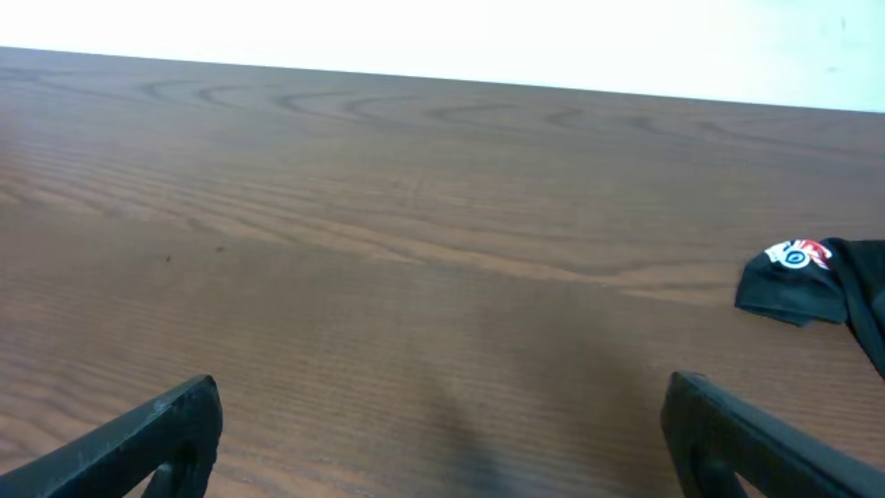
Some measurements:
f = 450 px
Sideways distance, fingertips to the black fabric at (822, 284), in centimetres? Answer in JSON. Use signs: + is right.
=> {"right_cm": 24.8}
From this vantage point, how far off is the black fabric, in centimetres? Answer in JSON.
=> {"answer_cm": 28.9}
